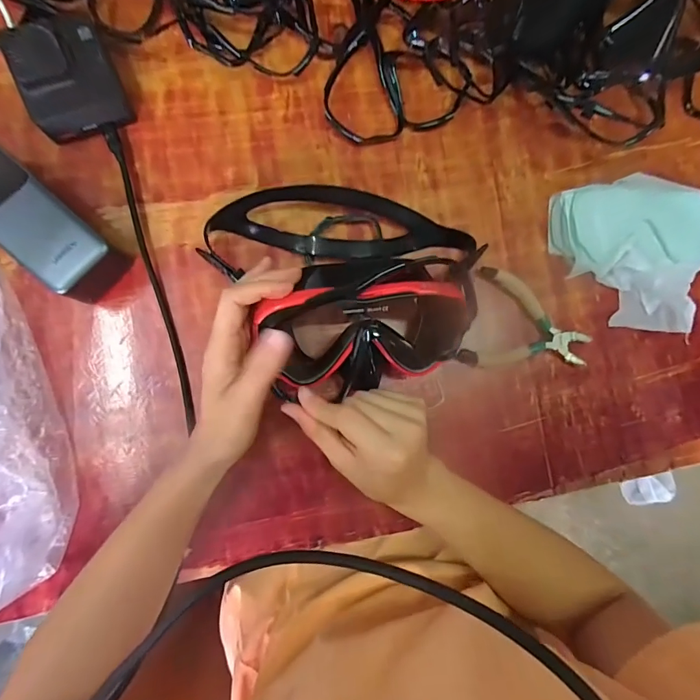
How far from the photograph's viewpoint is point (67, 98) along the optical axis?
0.330 meters

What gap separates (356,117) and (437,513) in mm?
363

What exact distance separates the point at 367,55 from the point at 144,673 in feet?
2.242

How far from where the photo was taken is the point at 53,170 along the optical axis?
1.145ft

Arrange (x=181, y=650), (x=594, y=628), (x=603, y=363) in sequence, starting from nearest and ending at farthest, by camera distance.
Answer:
(x=594, y=628), (x=603, y=363), (x=181, y=650)

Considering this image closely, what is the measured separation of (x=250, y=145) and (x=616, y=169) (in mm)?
368

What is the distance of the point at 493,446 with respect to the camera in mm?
389

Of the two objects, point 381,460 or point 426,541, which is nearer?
point 381,460

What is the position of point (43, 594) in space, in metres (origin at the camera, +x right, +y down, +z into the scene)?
(-0.247, 0.196, 0.329)

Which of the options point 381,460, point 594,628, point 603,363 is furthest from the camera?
point 603,363

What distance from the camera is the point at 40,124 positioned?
327 mm

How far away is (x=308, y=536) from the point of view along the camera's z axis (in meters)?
0.357

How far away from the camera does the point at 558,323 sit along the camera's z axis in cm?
40.3

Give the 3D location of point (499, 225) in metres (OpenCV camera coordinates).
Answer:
(0.147, -0.122, 0.401)

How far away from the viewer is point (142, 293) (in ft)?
1.159

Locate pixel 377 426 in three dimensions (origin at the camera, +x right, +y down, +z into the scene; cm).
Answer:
(1.8, 5.1, 27.2)

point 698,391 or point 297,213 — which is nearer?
point 297,213

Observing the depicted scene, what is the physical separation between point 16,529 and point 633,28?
2.276 feet

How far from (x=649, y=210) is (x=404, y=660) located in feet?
1.472

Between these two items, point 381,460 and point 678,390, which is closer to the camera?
point 381,460

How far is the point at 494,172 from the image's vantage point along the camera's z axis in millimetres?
404

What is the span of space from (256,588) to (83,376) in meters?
0.253

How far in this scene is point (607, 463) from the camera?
0.398 metres
